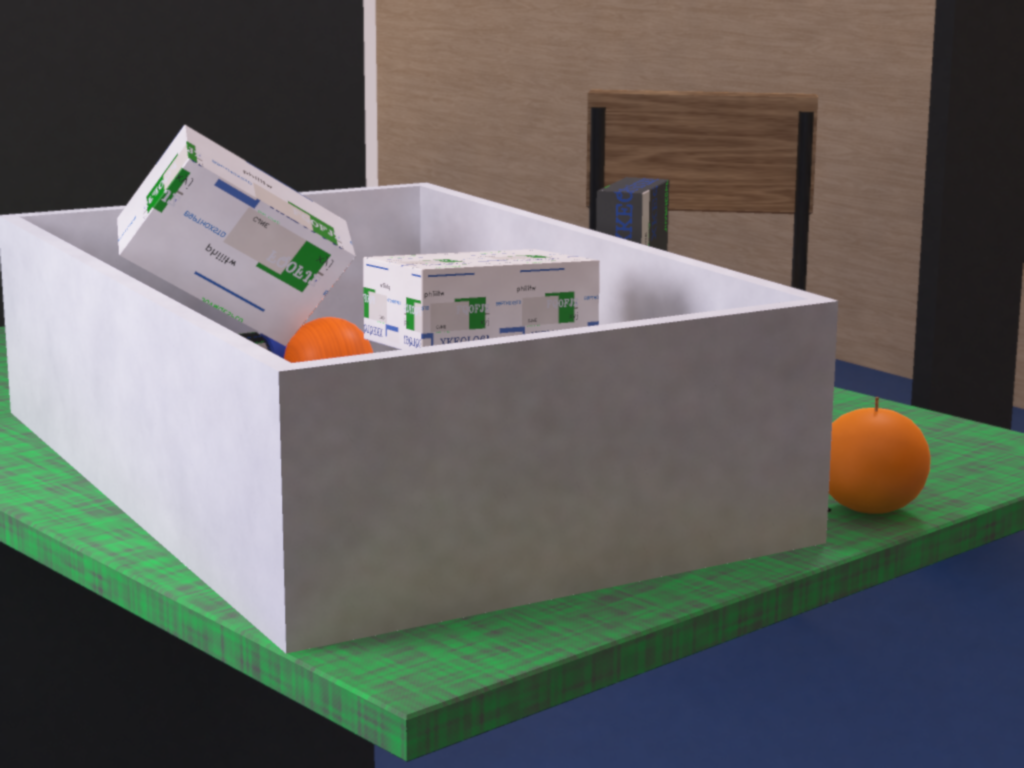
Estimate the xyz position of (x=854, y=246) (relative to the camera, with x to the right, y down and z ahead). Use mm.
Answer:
(899, -361, 4882)

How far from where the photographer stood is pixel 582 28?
5.651 m

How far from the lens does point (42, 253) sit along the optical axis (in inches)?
56.78

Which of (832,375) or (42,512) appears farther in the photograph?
(42,512)

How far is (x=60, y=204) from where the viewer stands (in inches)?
75.77

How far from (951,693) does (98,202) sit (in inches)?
63.17

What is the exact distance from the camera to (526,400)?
1.130 metres

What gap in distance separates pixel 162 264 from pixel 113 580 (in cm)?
36.2

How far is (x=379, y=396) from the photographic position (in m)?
1.079

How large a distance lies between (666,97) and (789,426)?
7.363ft

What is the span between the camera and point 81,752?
207.1cm

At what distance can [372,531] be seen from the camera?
109.7 cm

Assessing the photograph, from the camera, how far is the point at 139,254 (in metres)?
1.502

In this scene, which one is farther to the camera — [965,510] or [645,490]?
[965,510]

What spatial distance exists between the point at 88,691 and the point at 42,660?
74mm

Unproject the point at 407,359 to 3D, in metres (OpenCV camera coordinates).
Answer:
(-0.061, -0.014, 1.083)

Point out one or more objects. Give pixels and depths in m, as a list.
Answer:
- box [476, 296]: 1.279 m

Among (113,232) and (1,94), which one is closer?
(113,232)
